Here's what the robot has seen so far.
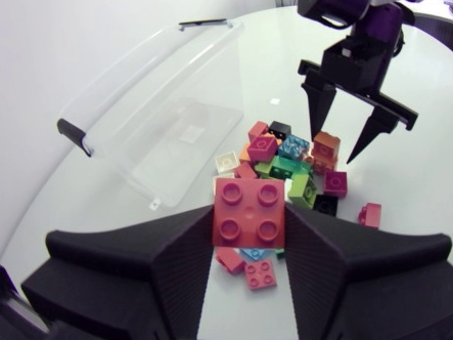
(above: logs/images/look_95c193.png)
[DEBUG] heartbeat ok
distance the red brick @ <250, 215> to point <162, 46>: 41.1 cm
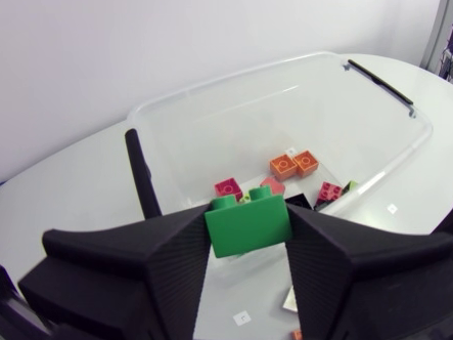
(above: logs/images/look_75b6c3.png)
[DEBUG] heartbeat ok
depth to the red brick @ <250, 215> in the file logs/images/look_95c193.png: 9.8 cm
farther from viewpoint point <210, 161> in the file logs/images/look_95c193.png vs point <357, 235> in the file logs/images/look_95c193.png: point <210, 161> in the file logs/images/look_95c193.png
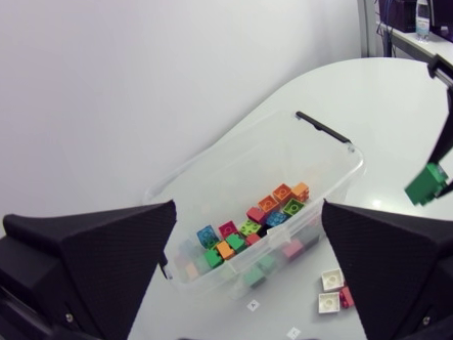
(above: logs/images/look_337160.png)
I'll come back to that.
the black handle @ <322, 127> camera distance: 31.0 cm
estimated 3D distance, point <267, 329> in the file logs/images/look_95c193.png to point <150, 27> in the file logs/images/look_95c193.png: 81.5 cm
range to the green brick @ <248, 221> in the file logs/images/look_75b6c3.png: 8.6 cm
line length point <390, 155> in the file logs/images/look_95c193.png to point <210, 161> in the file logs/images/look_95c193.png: 29.8 cm
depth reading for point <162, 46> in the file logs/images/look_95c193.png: 39.1 cm
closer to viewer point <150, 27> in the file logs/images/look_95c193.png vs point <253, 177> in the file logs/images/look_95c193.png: point <253, 177> in the file logs/images/look_95c193.png
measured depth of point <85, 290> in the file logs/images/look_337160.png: 4.6 cm
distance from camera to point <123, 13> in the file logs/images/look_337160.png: 37.3 cm
